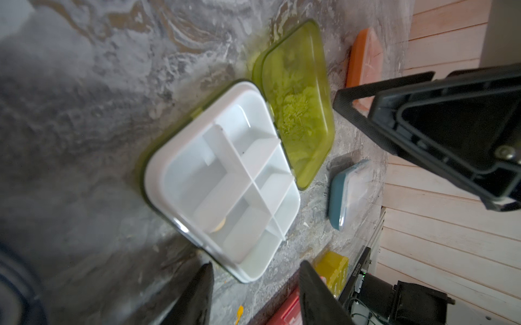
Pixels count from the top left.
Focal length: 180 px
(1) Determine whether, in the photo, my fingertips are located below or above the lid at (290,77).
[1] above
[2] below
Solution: [2]
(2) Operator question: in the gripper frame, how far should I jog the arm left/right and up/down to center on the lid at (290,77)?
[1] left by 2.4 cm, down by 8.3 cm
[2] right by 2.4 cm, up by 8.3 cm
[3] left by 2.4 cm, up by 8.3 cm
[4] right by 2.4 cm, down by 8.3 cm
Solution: [2]
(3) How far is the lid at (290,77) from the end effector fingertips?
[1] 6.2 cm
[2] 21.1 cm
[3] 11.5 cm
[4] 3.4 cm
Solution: [3]
